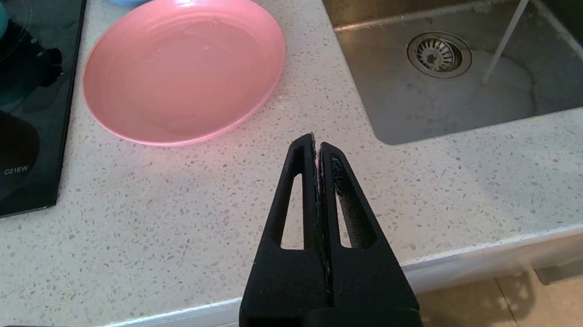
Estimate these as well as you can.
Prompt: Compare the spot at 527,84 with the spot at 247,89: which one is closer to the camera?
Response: The spot at 247,89.

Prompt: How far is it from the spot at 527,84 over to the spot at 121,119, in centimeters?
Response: 63.3 centimetres.

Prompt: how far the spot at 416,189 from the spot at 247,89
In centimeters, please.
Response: 18.1 centimetres.

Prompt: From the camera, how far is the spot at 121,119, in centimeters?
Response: 31.2 centimetres.

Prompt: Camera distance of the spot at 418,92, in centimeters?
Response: 59.3 centimetres.

